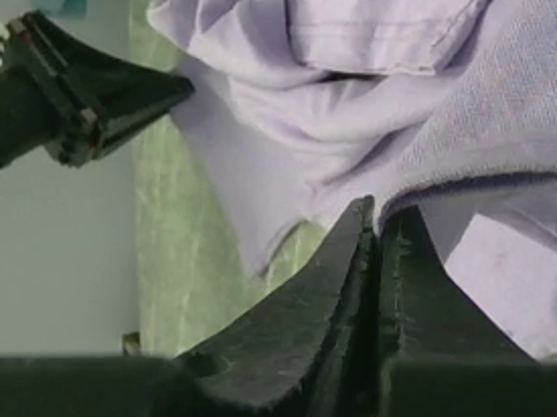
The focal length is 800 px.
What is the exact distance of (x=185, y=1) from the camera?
441 mm

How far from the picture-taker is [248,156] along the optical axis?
0.523 metres

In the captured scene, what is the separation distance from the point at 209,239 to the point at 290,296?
1.724ft

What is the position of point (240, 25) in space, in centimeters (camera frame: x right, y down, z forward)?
(-1.8, -9.0, 39.1)

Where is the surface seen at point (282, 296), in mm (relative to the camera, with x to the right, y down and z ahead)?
(1, 11, 100)

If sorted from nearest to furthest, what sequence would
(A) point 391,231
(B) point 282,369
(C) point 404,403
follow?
(C) point 404,403 < (B) point 282,369 < (A) point 391,231

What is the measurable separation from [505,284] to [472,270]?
0.070 ft

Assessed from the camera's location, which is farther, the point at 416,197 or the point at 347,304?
the point at 416,197

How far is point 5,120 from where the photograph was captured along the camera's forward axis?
517 millimetres

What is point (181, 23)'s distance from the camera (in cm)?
44.3

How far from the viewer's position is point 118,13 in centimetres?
80.3

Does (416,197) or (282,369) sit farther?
(416,197)

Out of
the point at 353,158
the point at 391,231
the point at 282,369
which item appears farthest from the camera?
the point at 353,158

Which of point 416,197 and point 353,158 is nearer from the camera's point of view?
point 416,197

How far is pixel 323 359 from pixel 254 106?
1.077ft

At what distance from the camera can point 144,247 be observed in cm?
80.7

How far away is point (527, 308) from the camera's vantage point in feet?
0.911

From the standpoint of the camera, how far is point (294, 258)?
0.479 m

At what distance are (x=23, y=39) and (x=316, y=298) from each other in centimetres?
49.4

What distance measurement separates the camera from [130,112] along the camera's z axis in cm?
56.1

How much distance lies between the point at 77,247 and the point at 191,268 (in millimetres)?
230

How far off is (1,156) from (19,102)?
0.117ft

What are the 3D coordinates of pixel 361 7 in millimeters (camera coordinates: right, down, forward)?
(35, -85, 331)
